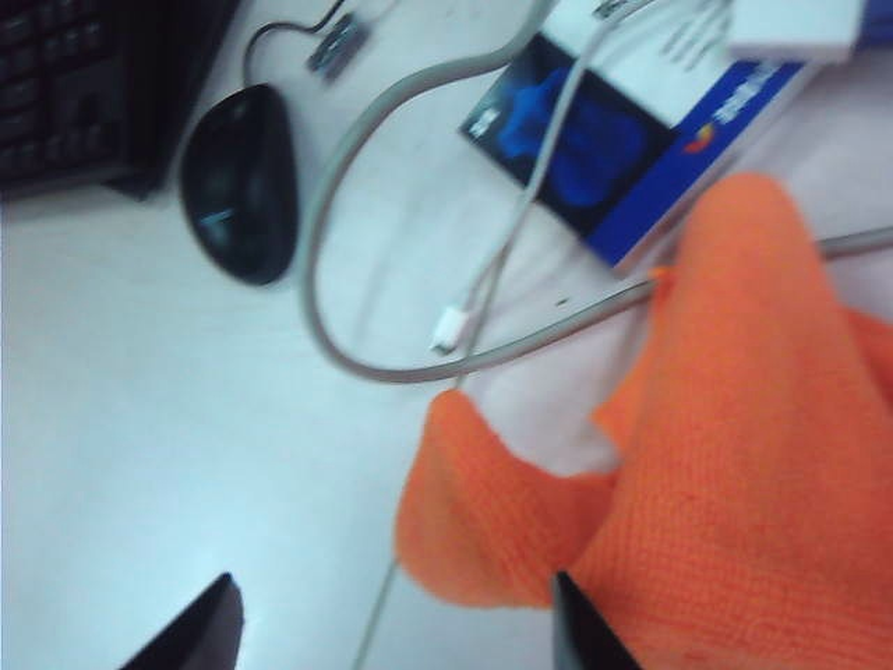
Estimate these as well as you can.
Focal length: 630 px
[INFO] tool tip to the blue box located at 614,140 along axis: 19 centimeters
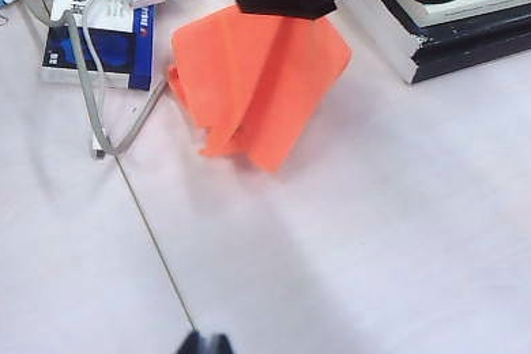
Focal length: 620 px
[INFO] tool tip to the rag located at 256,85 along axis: 40 centimeters
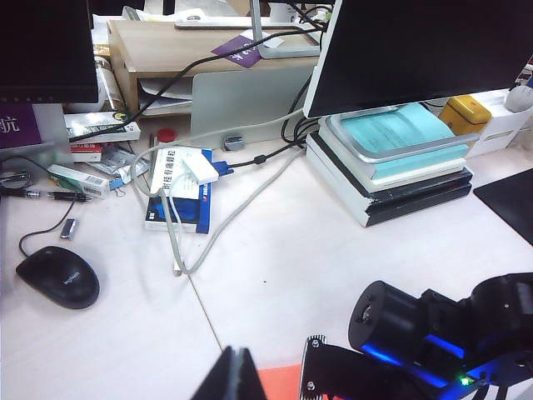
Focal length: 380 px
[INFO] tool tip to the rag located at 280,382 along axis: 23 centimeters
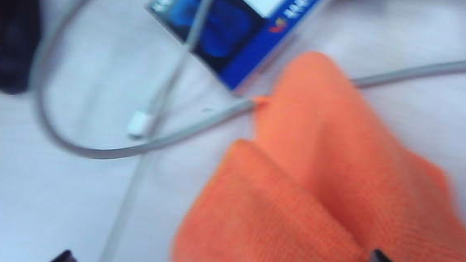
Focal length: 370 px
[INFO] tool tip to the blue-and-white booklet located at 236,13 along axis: 20 centimeters
